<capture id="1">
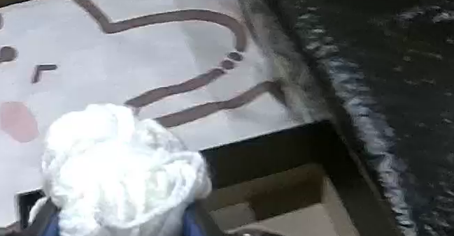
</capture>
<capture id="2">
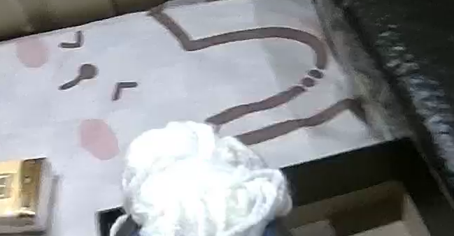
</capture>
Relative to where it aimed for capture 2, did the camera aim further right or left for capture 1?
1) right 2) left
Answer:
1
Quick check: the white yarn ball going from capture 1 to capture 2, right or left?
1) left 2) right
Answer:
2
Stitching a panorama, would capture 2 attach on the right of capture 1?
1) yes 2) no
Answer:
2
